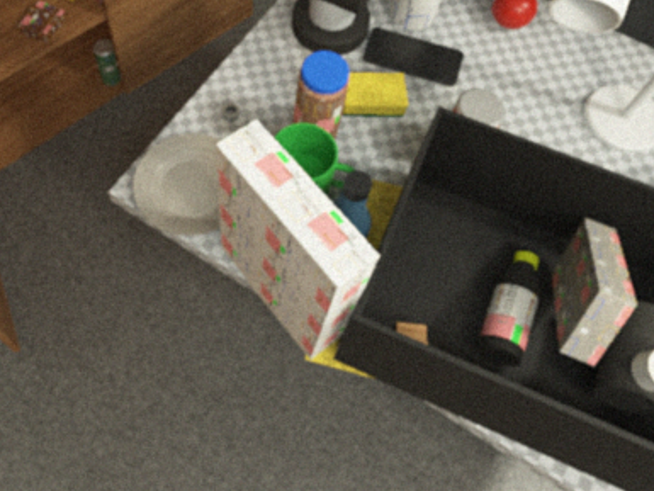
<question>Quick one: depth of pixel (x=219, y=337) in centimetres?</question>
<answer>153.8</answer>
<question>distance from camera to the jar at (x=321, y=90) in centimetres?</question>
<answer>87.1</answer>
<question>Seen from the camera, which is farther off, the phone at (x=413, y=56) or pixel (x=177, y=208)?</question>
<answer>phone at (x=413, y=56)</answer>
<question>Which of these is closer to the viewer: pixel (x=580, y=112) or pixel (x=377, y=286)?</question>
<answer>pixel (x=377, y=286)</answer>
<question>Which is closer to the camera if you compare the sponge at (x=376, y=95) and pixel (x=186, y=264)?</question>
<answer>sponge at (x=376, y=95)</answer>
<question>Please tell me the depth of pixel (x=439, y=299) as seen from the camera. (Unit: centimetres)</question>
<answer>93.0</answer>
